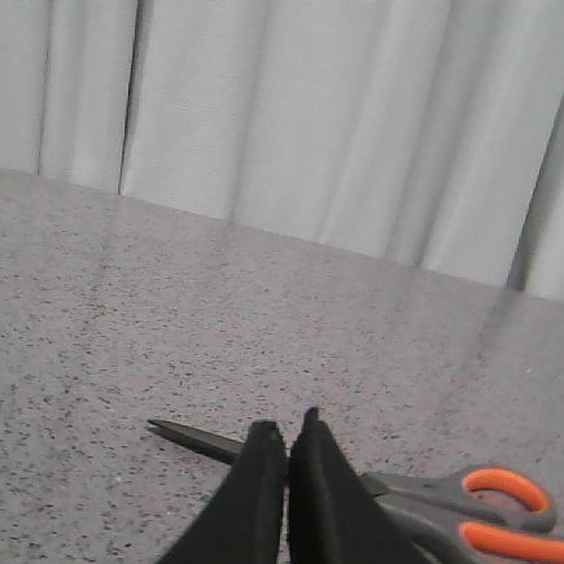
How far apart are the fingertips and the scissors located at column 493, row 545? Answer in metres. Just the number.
0.180
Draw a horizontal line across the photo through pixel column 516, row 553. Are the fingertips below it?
no
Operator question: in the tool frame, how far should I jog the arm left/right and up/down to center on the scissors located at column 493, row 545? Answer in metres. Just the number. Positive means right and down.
[0.083, 0.117]
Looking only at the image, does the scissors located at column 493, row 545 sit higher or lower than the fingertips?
lower
